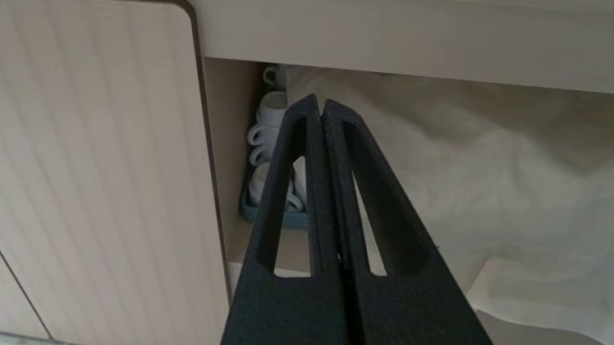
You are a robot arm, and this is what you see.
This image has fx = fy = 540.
am i right that point x=378, y=106 is further from camera than point x=570, y=60
Format: JSON
=> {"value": true}
am i right that point x=556, y=76 is further from camera than point x=203, y=199
Format: JSON
=> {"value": false}
am i right that the cabinet door seen at x=53, y=164 is further from camera than point x=416, y=1
Format: JSON
=> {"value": true}
